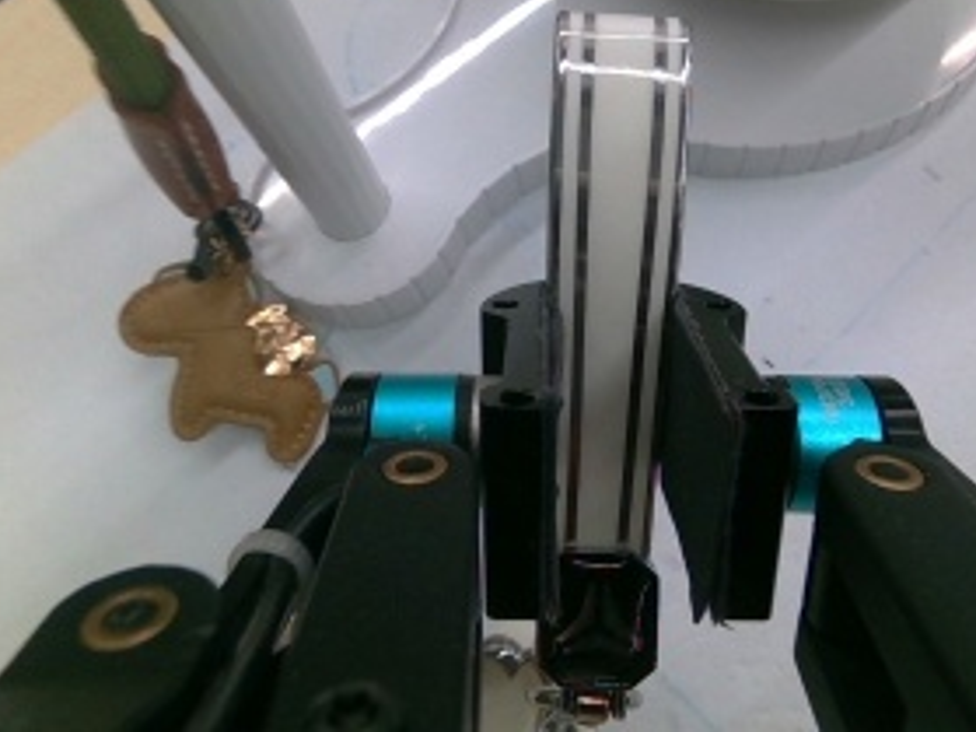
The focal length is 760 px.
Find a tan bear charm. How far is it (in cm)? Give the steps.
Location: (236, 337)
Endpoints: (172, 418), (284, 312)
Apparent span = √((284 - 172)² + (418 - 312)²) = 154 px
True span ≈ 3.7 cm
Distance from the camera = focal length × true span / apparent span = 760 × 3.7 / 154 = 18.3 cm
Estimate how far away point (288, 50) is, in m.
0.137
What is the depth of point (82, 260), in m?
0.216
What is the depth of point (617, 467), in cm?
10.4
